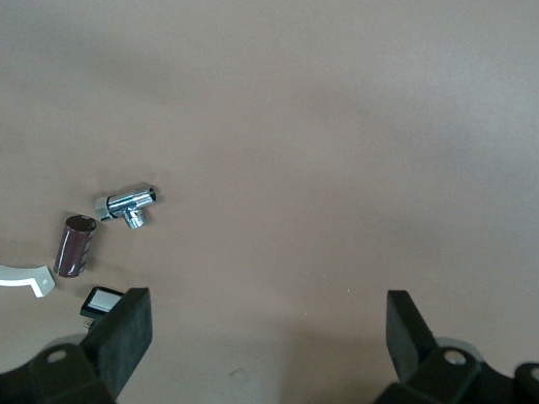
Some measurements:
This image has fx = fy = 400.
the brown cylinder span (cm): 6.7
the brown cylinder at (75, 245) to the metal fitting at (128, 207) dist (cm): 7.0
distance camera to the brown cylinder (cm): 41.1
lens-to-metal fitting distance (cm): 40.8
